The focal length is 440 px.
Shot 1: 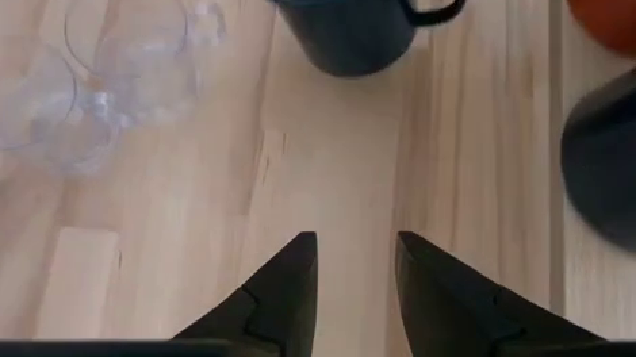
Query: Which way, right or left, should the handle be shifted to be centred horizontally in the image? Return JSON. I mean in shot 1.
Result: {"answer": "right"}
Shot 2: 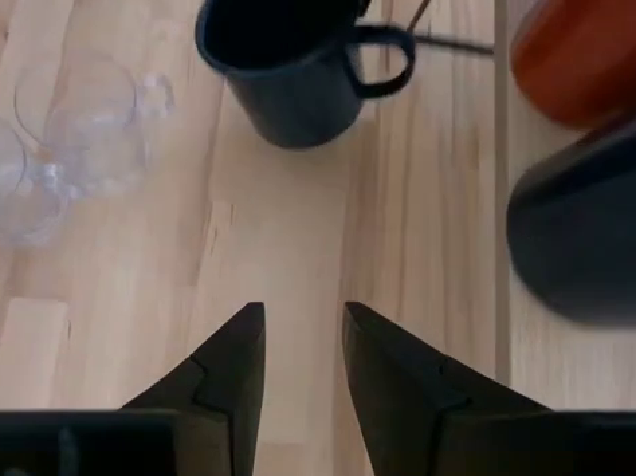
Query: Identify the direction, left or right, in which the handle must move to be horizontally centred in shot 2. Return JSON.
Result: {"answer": "right"}
